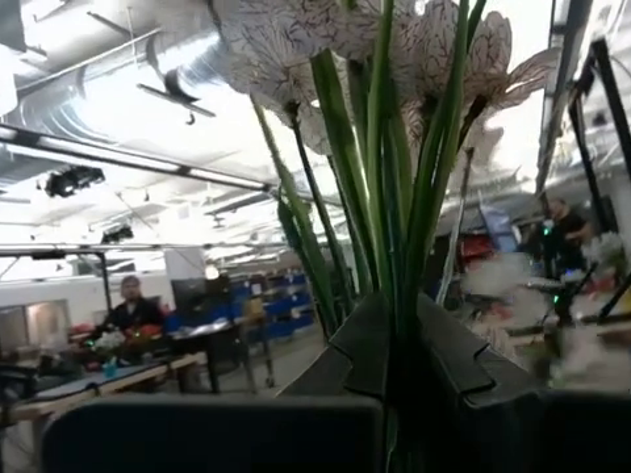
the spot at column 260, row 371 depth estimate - 477.5 centimetres
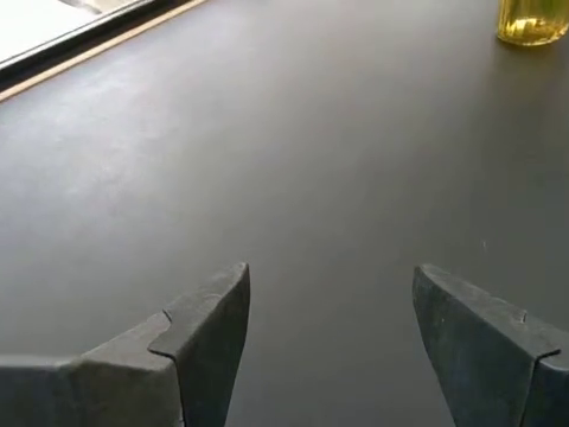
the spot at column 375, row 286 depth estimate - 21.2 centimetres
